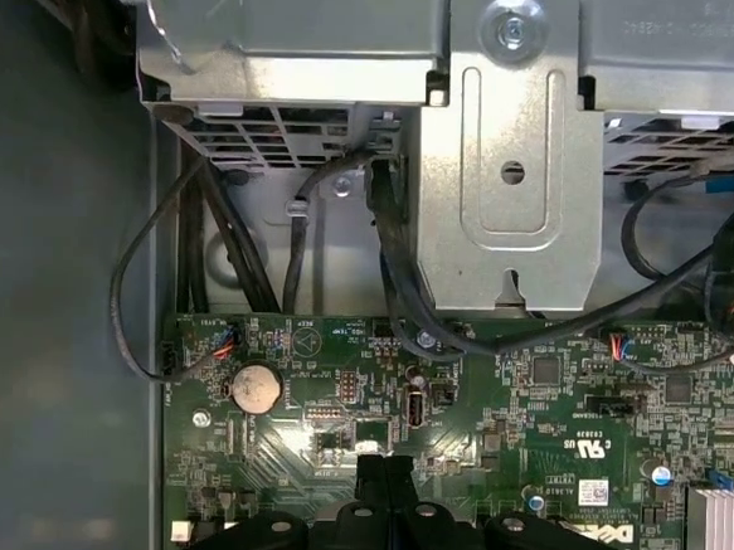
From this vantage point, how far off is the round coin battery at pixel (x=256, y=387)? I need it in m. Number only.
0.202
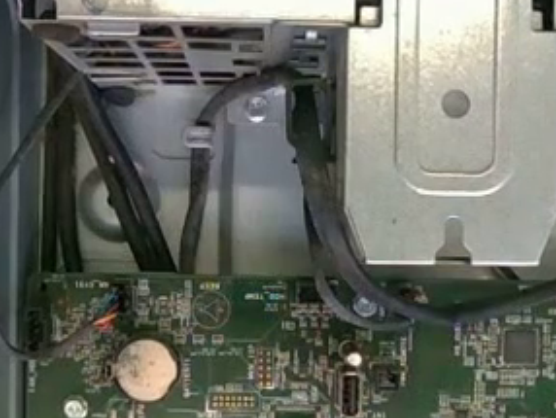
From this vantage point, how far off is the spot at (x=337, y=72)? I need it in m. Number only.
0.181
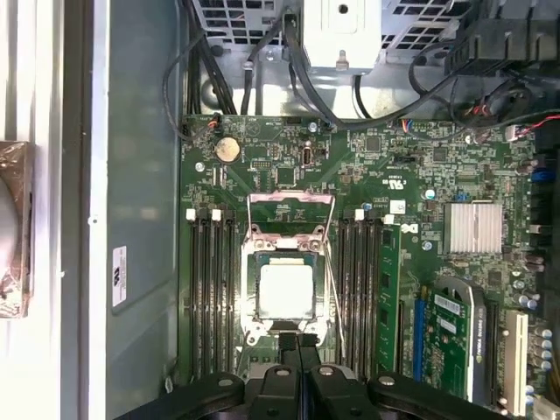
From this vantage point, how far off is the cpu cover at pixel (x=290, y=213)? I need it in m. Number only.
0.294
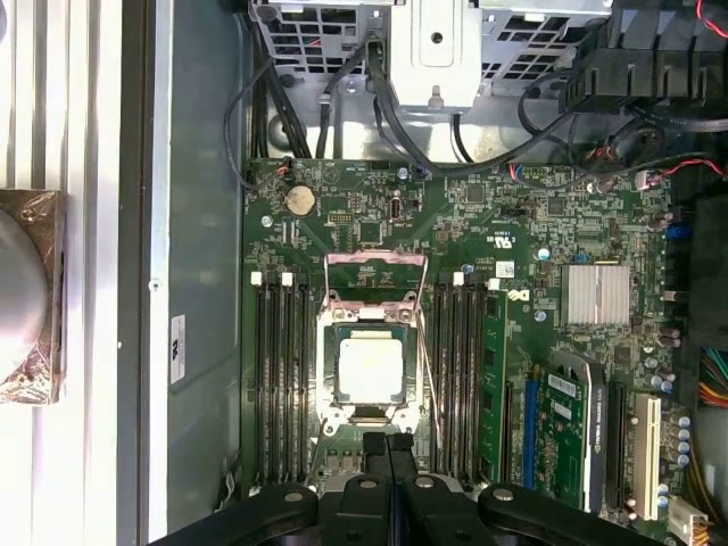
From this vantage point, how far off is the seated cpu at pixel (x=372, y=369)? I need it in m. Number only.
0.310
